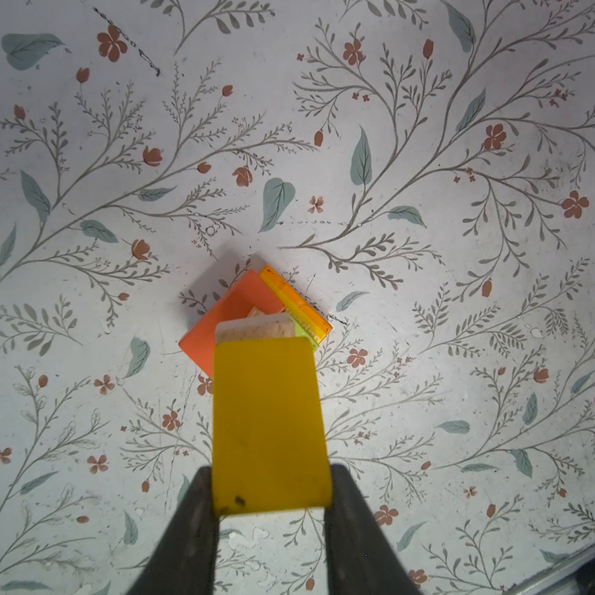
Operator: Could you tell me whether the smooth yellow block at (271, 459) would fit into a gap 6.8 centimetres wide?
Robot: yes
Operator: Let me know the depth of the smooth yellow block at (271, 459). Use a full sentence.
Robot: The smooth yellow block at (271, 459) sits 8.3 centimetres from the camera.
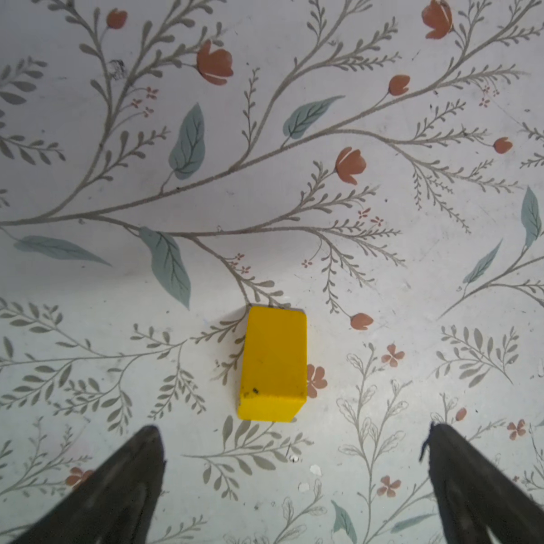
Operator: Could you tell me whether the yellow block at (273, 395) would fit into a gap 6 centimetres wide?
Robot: yes
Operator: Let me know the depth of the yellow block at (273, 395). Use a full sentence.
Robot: The yellow block at (273, 395) sits 13.0 centimetres from the camera.
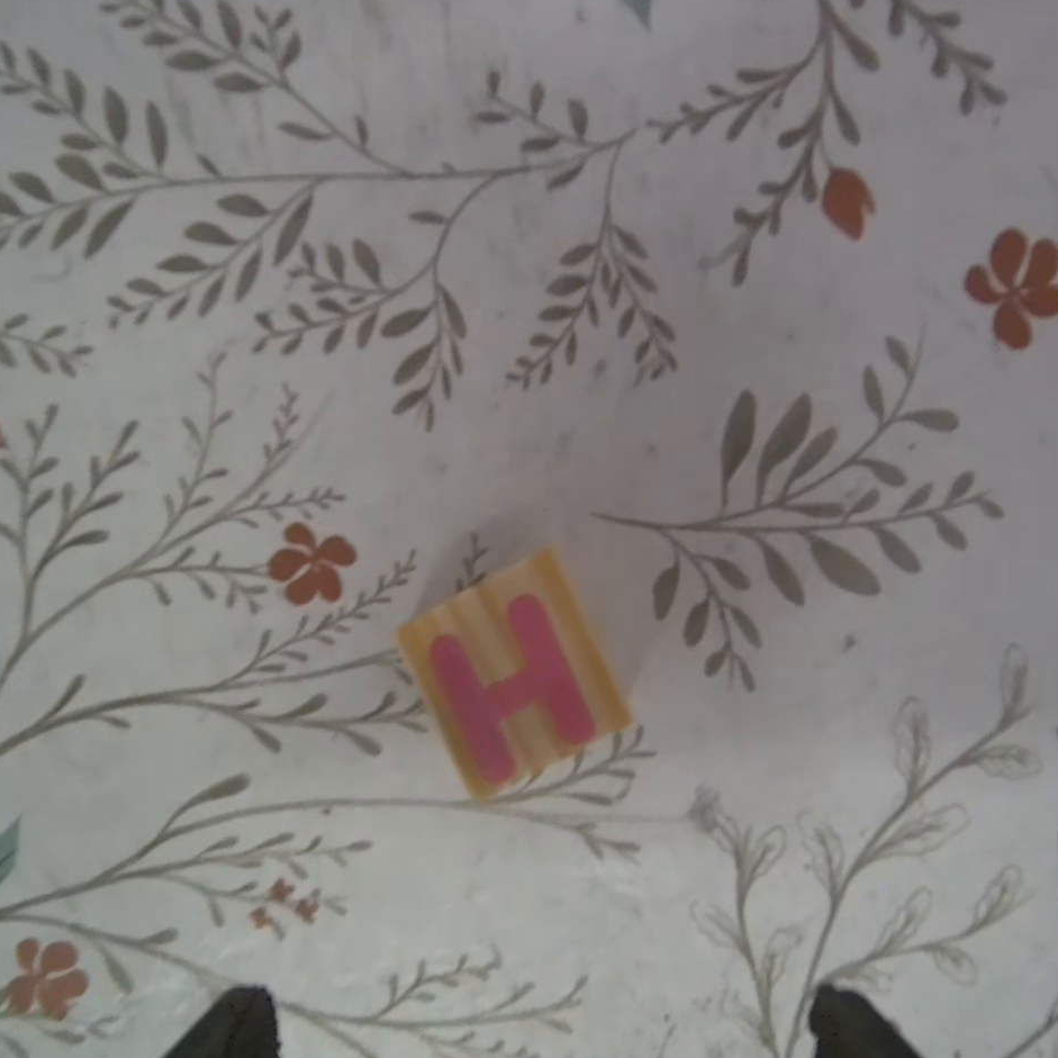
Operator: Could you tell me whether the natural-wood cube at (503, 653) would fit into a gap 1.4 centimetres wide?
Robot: no
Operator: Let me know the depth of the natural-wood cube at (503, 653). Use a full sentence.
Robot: The natural-wood cube at (503, 653) sits 11.9 centimetres from the camera.
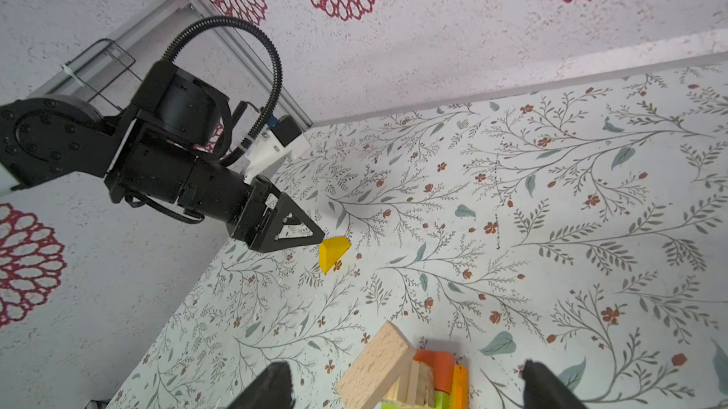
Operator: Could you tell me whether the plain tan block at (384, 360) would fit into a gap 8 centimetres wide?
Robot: yes
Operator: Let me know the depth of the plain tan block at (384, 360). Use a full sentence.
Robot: The plain tan block at (384, 360) sits 22.0 centimetres from the camera.
